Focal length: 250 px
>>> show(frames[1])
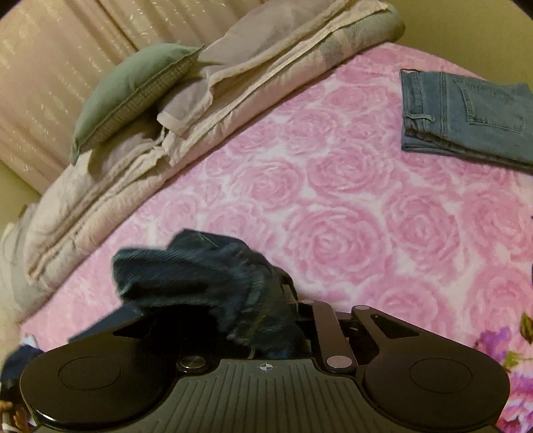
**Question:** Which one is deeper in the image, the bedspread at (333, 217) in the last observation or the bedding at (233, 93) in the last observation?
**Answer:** bedding

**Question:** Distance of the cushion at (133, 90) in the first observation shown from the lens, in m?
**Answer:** 0.441

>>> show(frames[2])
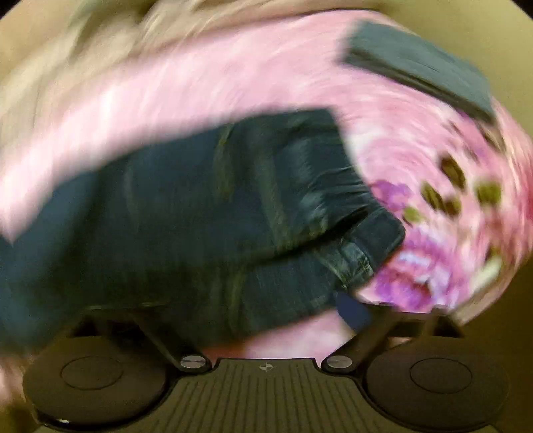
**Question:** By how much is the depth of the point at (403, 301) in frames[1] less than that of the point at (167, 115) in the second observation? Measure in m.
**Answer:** 0.123

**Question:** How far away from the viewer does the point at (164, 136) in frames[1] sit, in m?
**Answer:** 0.538

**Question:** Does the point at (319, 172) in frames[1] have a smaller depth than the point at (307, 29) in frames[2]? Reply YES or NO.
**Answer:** YES

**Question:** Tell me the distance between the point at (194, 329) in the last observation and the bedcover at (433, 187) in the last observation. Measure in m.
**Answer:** 0.298

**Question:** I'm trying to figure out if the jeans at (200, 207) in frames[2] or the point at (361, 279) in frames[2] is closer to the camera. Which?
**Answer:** point at (361, 279) in frames[2]

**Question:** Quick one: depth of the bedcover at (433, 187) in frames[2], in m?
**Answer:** 0.241

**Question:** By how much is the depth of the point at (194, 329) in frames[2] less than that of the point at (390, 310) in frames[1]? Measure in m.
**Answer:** 0.032

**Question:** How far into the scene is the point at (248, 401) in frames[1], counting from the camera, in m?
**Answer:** 0.045

